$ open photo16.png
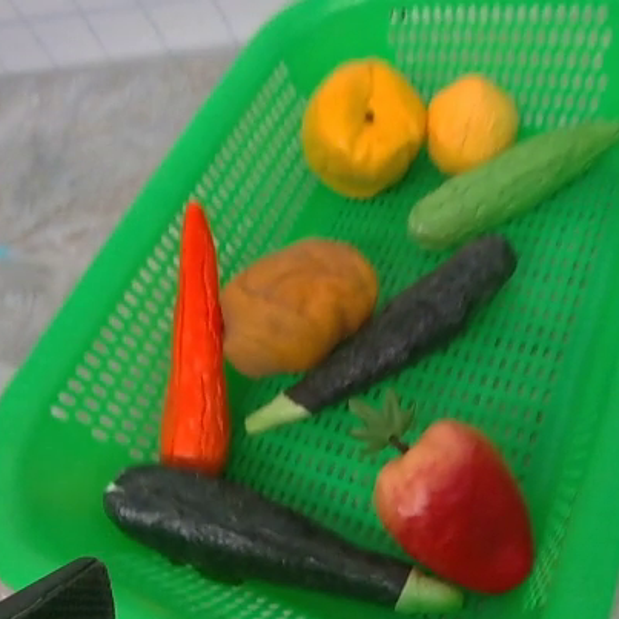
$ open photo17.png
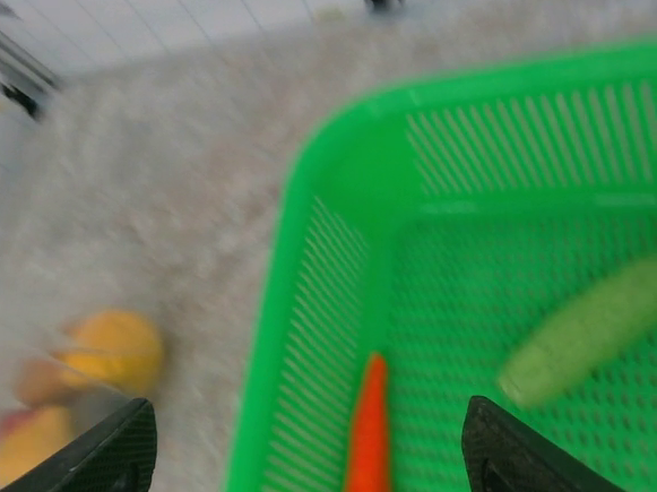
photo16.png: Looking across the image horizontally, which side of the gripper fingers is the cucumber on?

Right.

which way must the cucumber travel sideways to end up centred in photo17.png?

Left.

